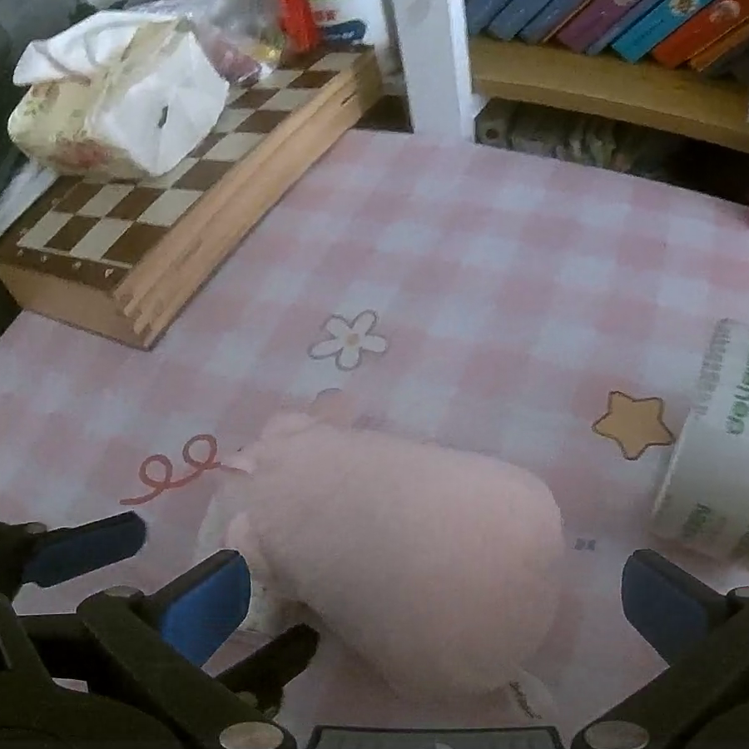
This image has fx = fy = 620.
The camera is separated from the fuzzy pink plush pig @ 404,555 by 6.4in.
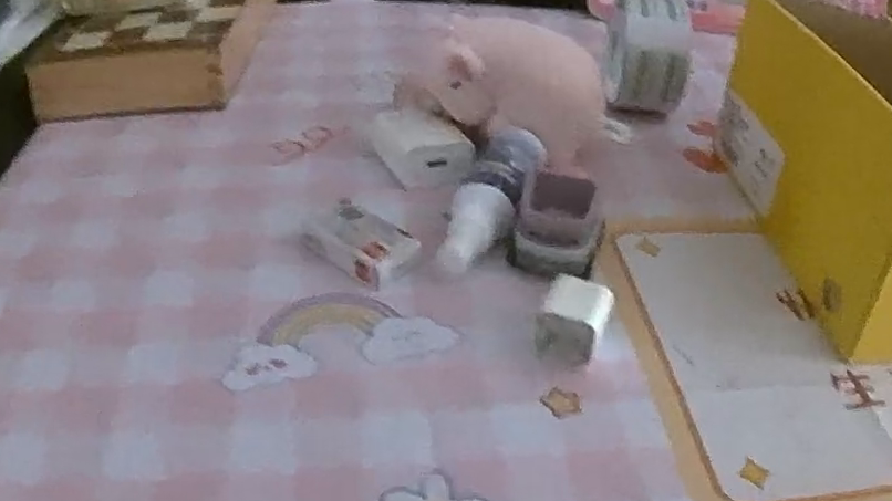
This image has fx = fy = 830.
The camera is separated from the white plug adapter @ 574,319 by 13.6in.
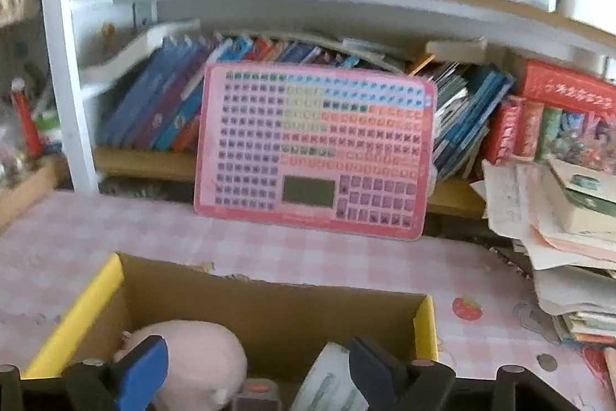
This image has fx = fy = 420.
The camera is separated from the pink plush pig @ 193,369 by 10.7in.
